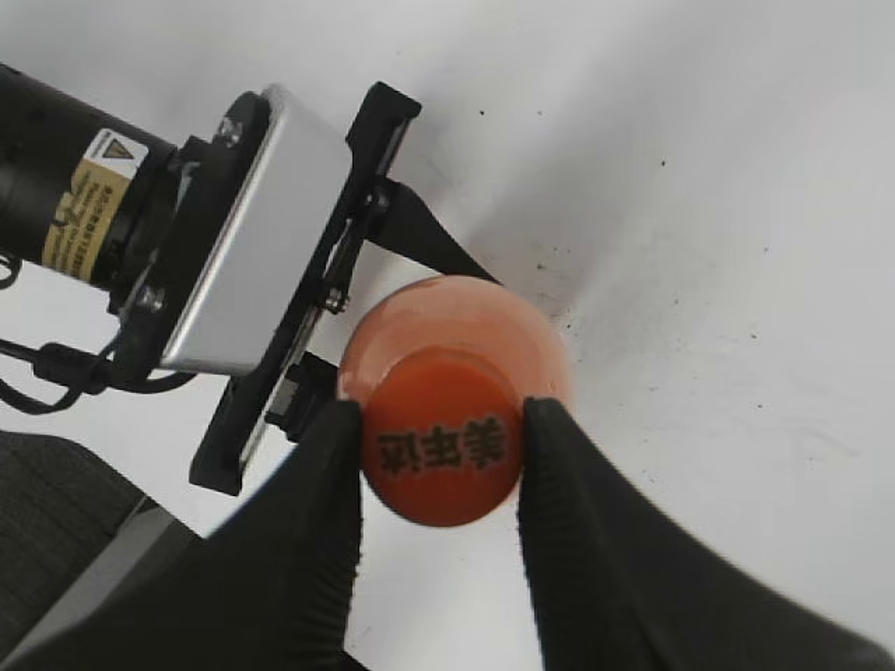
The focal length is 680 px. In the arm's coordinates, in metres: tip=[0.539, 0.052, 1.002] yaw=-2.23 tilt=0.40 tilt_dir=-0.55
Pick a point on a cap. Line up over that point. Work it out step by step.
Cap: at (444, 453)
Where the gripper would land: (443, 453)
Offset right in the image: about 0.000 m
Offset up in the image: about 0.001 m
Image right, in the arm's axes = (cos(yaw), sin(yaw)) = (cos(-2.23), sin(-2.23)) = (-0.612, -0.790)
Image up, in the arm's axes = (-sin(yaw), cos(yaw)) = (0.790, -0.612)
Move = offset right * image right + offset up * image up = 0.000 * (-0.612, -0.790) + 0.001 * (0.790, -0.612) = (0.001, -0.001) m
Target = tip + move = (0.539, 0.052) + (0.001, -0.001) = (0.540, 0.051) m
Distance to move = sqrt(0.001^2 + (-0.001)^2) = 0.001 m
Lined up already (within 0.02 m)? 0.001 < 0.02, so yes
